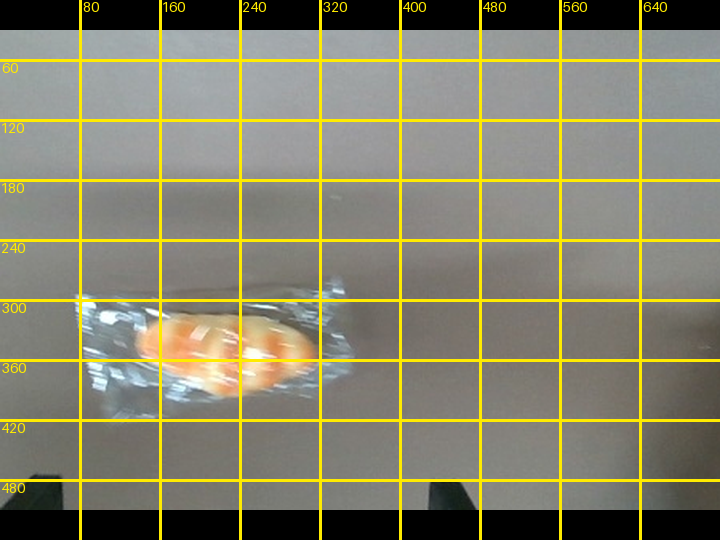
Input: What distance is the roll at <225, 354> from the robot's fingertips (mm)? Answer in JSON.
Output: {"value_mm": 299}
